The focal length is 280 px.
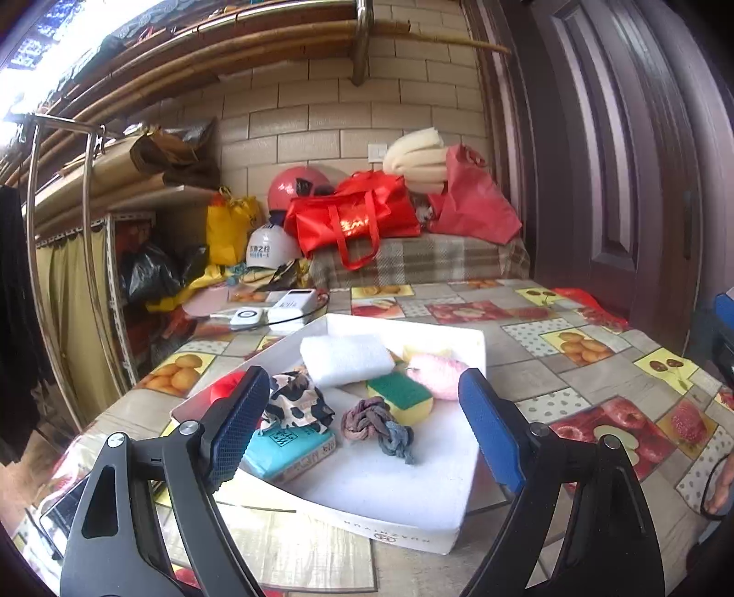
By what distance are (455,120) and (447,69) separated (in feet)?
0.976

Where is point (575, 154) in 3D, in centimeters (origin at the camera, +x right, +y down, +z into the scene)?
(77.2, -53.1, 70.1)

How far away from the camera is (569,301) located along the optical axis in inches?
22.00

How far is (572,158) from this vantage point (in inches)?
28.53

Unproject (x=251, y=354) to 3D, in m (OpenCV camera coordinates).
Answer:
(-0.172, 0.083, 0.408)

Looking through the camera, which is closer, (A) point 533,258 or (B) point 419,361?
(B) point 419,361

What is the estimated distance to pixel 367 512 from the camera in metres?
0.158

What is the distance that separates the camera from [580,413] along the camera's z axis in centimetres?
22.2

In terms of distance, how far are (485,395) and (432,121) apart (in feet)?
4.254

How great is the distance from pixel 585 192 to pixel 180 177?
1.363 m

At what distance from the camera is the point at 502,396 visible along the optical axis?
28.1cm

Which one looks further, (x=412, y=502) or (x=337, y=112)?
(x=337, y=112)

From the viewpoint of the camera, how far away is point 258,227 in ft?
3.290

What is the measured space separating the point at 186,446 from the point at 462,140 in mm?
1363

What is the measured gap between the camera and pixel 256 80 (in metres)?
0.946

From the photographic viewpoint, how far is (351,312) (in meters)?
0.589

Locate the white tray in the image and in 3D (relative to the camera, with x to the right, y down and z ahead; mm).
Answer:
(473, 349), at (148, 66, 356)

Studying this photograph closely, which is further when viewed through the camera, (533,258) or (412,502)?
(533,258)
